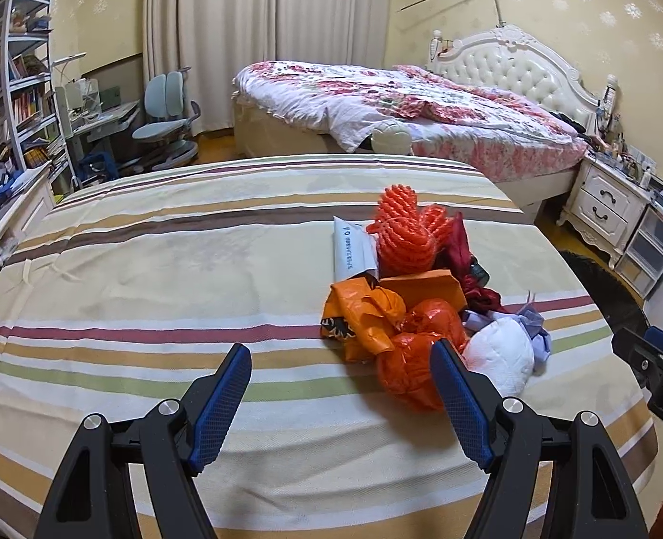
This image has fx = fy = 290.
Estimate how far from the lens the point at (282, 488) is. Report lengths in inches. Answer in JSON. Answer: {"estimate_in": 4.4}
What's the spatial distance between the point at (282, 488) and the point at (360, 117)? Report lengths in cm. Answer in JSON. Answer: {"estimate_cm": 70.6}
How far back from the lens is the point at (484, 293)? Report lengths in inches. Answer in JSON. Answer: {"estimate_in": 7.2}
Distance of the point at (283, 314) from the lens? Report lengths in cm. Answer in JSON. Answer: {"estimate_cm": 19.4}
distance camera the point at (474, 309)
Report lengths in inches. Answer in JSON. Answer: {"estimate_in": 7.2}
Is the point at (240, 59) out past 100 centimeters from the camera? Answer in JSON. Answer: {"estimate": true}
